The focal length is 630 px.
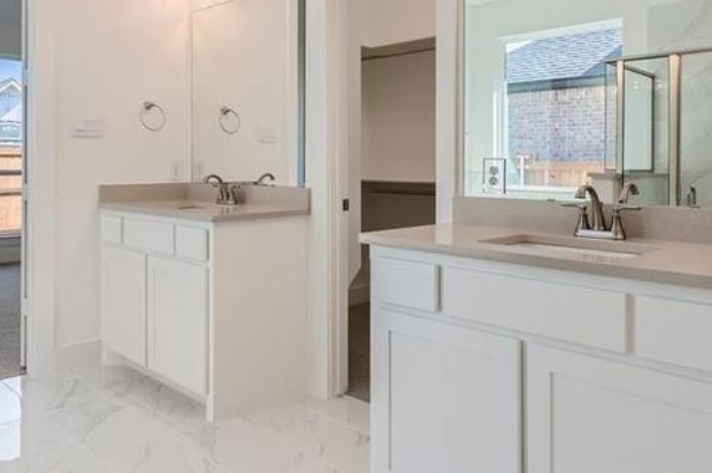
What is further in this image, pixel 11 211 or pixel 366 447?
pixel 11 211

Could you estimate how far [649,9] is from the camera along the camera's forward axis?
6.40 ft

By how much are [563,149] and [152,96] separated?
2.40 meters

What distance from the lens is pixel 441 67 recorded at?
241 cm

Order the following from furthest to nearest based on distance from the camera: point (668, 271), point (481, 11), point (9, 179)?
point (9, 179) > point (481, 11) > point (668, 271)

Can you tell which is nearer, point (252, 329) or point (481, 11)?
point (481, 11)

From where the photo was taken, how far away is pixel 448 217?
2.43 metres

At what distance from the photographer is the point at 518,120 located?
2.27 meters

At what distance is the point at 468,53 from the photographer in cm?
234

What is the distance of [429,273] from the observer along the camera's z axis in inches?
69.9

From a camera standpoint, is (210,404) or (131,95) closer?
(210,404)

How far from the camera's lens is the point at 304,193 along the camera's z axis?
3.04 meters

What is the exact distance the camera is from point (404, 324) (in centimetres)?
186

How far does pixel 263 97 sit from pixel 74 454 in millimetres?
1867

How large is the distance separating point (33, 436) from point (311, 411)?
115 centimetres

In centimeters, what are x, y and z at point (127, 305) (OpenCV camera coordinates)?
(-117, 35, 320)

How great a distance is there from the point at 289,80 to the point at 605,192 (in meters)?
1.67

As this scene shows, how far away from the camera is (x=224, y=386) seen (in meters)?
2.78

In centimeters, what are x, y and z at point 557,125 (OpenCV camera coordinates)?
(68, -38, 218)

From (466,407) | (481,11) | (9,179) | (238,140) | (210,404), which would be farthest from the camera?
(9,179)

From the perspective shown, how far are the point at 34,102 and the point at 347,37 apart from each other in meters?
1.64

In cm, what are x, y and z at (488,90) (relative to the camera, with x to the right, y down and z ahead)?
(48, -54, 232)

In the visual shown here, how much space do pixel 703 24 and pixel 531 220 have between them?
30.4 inches
